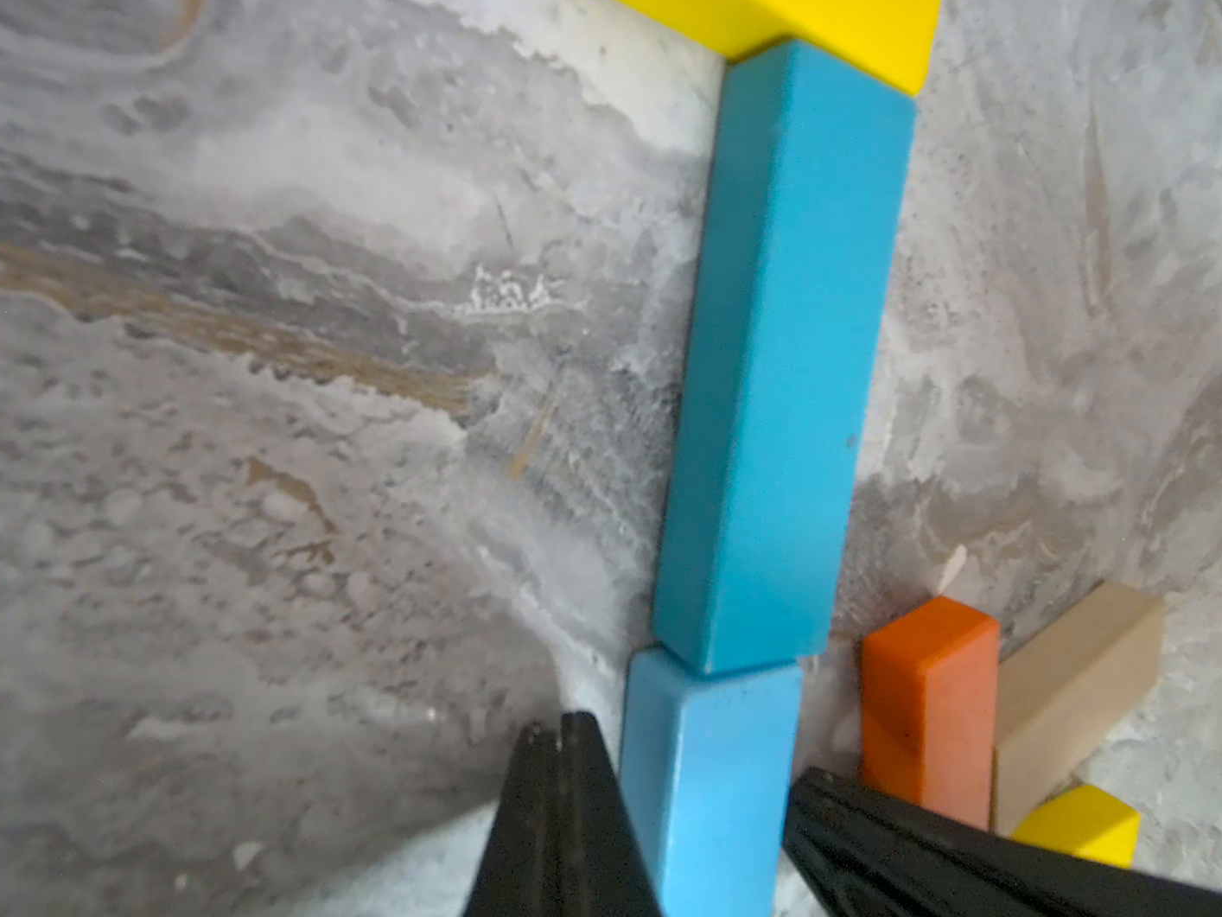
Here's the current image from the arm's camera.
Prompt: Teleop here, how wide is the light blue block seen at [812, 126] so I can set the jaws? Give it in mm.
Response: Roughly 30 mm.

Prompt: Give the depth of the light blue block seen at [812, 126] relative to the camera. Give it in mm.
Response: Roughly 83 mm.

Prompt: Camera-to-tan block seen at [1078, 677] range? Give it in mm.
Response: Roughly 154 mm.

